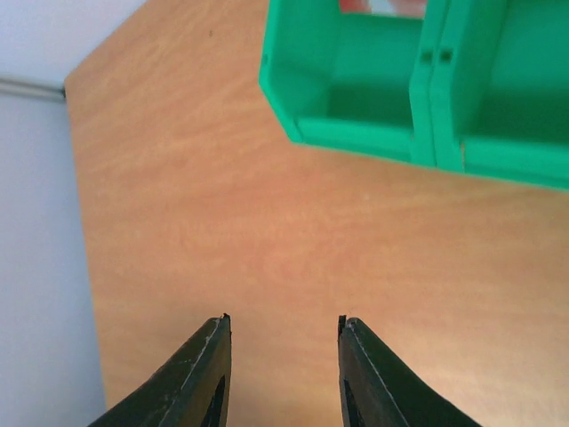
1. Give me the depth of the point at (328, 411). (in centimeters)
Maybe 32.7 cm.
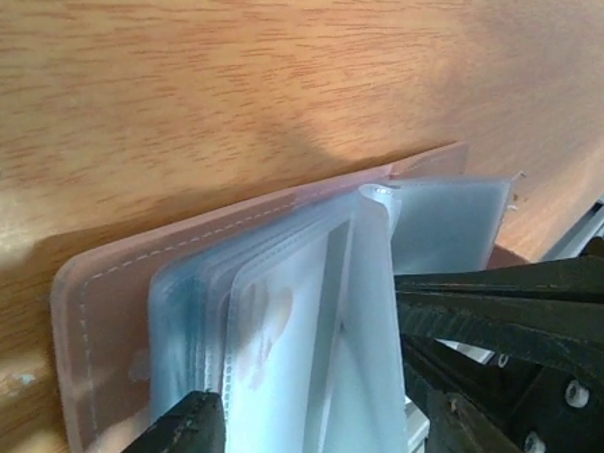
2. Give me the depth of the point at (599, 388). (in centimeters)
Maybe 12.2 cm.
